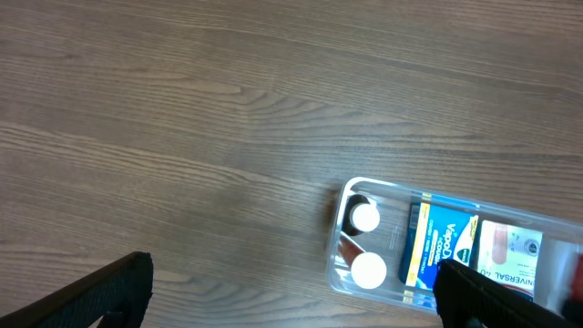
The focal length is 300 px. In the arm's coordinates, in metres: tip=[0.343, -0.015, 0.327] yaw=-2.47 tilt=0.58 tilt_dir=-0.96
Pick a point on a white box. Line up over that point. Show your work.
White box: at (510, 251)
Going straight down, the gripper lands at: (281, 216)
Gap right in the picture ≈ 0.303 m
Gap up in the picture ≈ -0.040 m
Picture right, in the arm's axes = (cos(yaw), sin(yaw)) = (cos(-2.47), sin(-2.47)) = (-0.783, -0.622)
Picture up, in the arm's axes = (-sin(yaw), cos(yaw)) = (0.622, -0.783)
Move = gap right × picture right + gap up × picture up = 0.303 × (-0.783, -0.622) + (-0.040) × (0.622, -0.783) = (-0.262, -0.157) m
Goal = tip + move = (0.343, -0.015) + (-0.262, -0.157) = (0.081, -0.172) m
Length of the move = √((-0.262)² + (-0.157)²) = 0.305 m
Lined up to begin with (within 0.02 m)? 0.305 ≥ 0.02, so no
